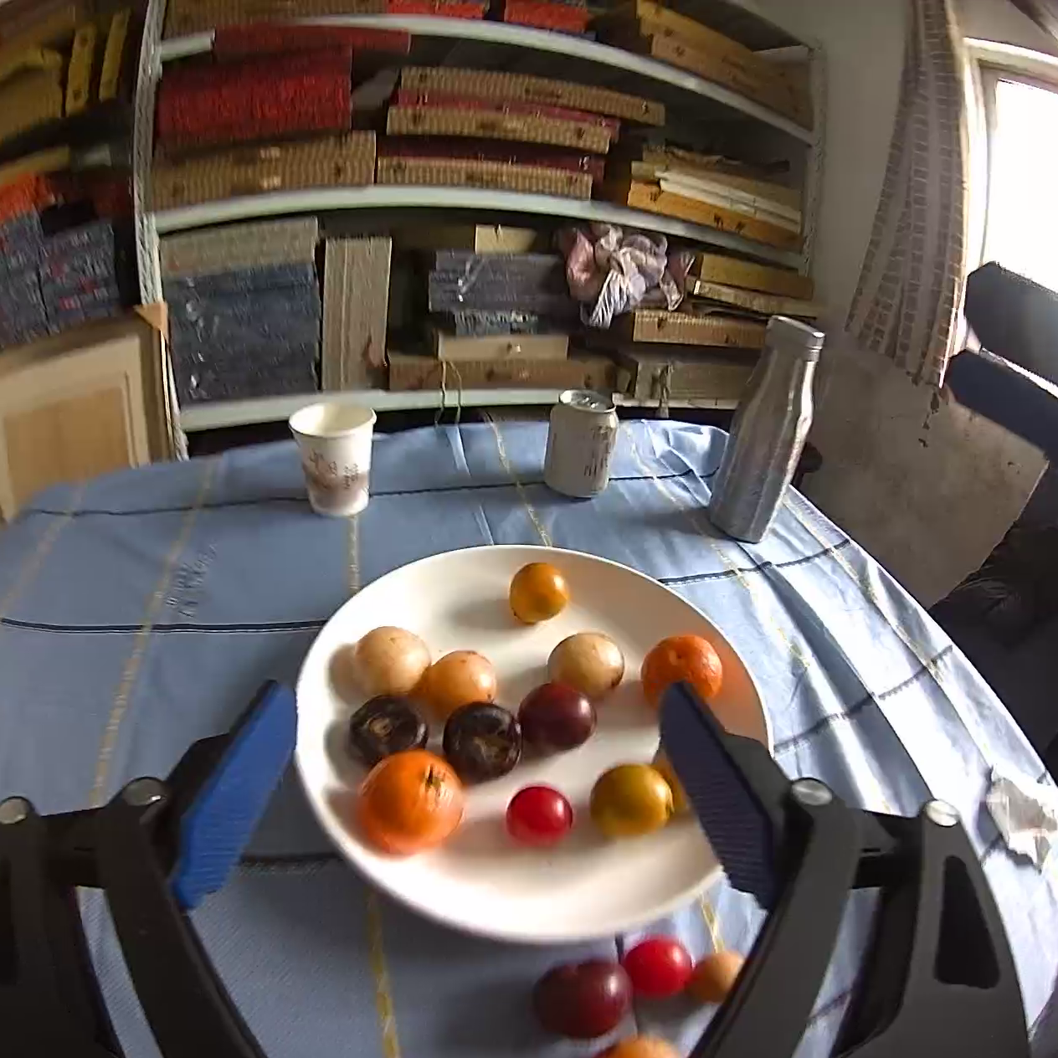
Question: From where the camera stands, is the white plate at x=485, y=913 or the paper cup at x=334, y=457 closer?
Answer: Pretty sure it's the white plate.

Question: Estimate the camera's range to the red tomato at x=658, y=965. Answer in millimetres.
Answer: Estimated at 151 millimetres.

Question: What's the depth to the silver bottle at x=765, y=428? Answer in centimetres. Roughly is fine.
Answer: About 40 centimetres from the camera.

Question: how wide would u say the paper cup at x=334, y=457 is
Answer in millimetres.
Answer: 62 millimetres, roughly.

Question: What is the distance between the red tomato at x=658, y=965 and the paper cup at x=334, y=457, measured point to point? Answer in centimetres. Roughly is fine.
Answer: approx 40 centimetres

